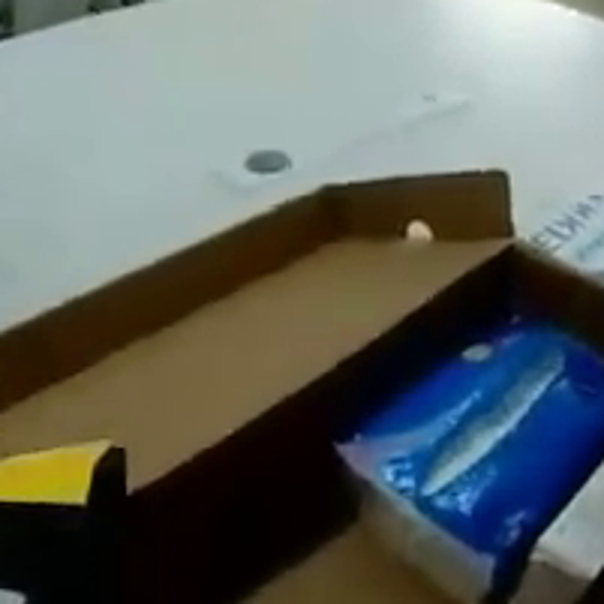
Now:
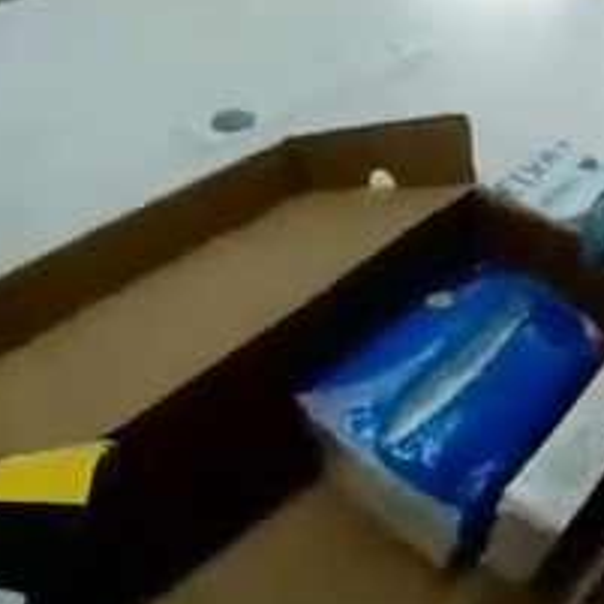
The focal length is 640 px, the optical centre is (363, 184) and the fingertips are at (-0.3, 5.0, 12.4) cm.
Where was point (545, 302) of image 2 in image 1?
[579, 356]
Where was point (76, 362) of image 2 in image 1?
[114, 401]
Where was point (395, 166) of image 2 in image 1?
[433, 218]
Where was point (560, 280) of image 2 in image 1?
[594, 335]
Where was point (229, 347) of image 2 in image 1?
[273, 398]
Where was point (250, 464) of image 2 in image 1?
[289, 508]
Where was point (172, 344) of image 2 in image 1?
[216, 392]
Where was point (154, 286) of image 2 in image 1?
[192, 329]
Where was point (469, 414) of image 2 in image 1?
[505, 466]
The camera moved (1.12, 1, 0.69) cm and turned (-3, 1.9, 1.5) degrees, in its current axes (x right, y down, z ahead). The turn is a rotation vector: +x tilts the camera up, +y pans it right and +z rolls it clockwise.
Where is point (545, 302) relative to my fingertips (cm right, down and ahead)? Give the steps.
Same point in image 1: (579, 356)
Lens distortion: too large to triangulate
Depth by eye ≈ 29.7 cm
Right of the camera ≈ 8.8 cm
Down from the camera ≈ 5.7 cm
From the fingertips = (right, down, depth) - fingertips = (8.8, 5.7, 29.7) - (-0.3, 5.0, 12.4) = (9.1, 0.7, 17.3) cm
Between the fingers? no
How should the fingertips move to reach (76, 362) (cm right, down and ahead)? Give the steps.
Same point in image 1: (114, 401)
Lens distortion: too large to triangulate
Depth by eye ≈ 26.8 cm
Right of the camera ≈ -13.4 cm
Down from the camera ≈ 8.3 cm
From the fingertips = (right, down, depth) - fingertips = (-13.4, 8.3, 26.8) - (-0.3, 5.0, 12.4) = (-13.1, 3.3, 14.4) cm
Between the fingers? no
